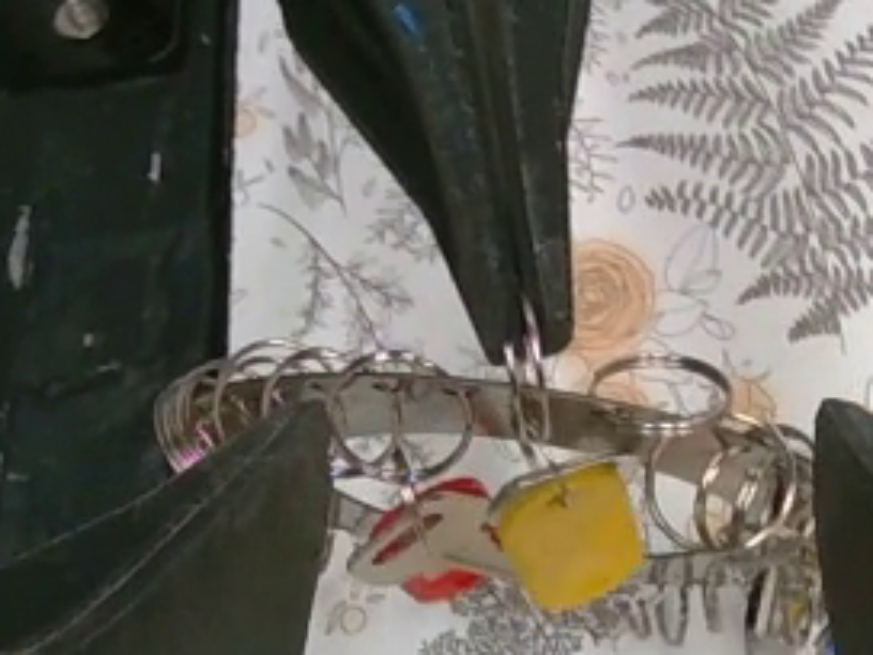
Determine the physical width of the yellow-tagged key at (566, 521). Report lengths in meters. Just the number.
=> 0.022
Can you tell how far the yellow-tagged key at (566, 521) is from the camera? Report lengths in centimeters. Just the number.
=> 20.3
